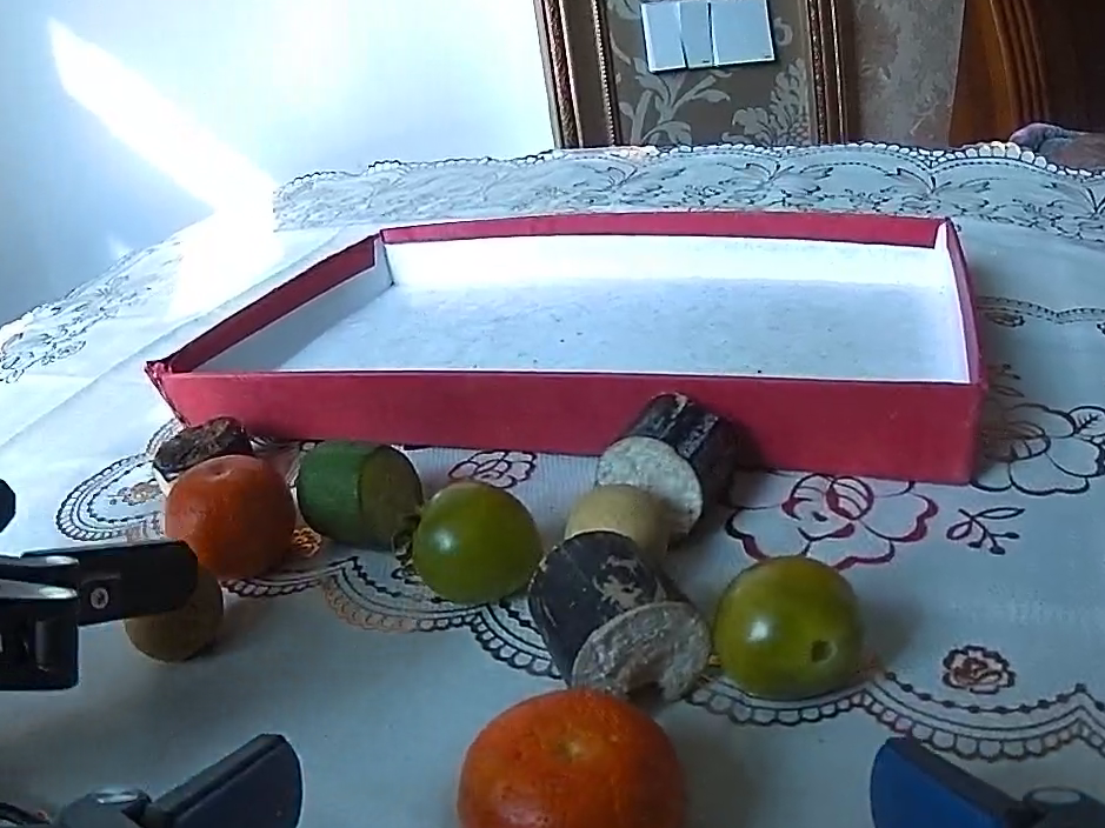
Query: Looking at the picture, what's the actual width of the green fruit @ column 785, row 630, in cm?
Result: approx. 3.3 centimeters
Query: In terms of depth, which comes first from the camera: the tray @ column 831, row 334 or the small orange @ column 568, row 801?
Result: the small orange
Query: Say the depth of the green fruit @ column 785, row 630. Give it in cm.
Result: approx. 18.4 centimeters
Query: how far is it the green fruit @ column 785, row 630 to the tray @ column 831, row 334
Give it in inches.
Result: approx. 8.2 inches
